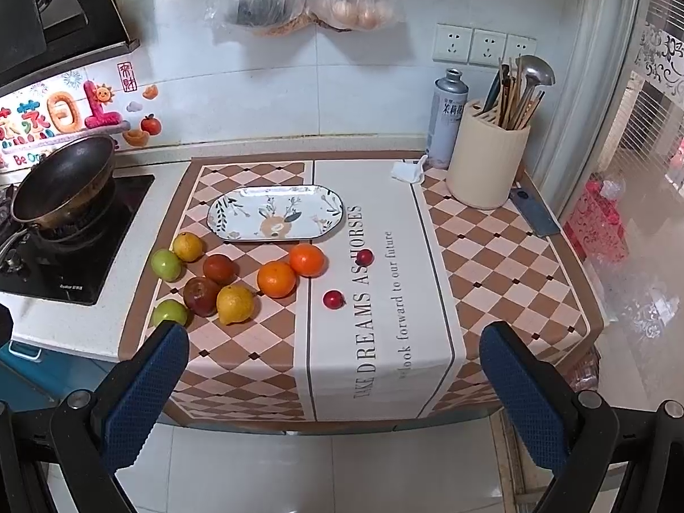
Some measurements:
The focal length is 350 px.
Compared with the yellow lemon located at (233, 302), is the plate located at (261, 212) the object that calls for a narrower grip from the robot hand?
no
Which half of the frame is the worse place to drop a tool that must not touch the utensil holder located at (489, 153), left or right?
right
